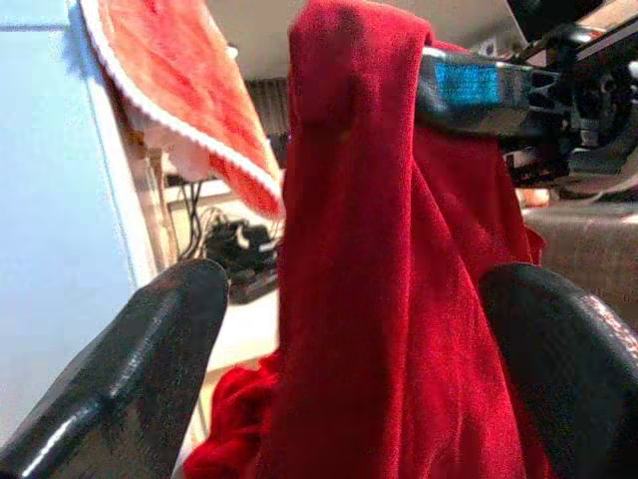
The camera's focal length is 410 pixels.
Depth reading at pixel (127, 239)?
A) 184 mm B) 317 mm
B)
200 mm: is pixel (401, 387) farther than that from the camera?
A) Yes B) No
B)
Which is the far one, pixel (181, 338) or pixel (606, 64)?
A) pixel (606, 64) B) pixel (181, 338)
A)
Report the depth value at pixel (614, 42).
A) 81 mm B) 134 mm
B)
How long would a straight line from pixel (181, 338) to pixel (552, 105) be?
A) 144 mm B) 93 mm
A)
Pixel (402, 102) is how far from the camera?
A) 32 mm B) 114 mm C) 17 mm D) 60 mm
B)
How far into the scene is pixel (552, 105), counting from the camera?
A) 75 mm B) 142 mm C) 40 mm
B)
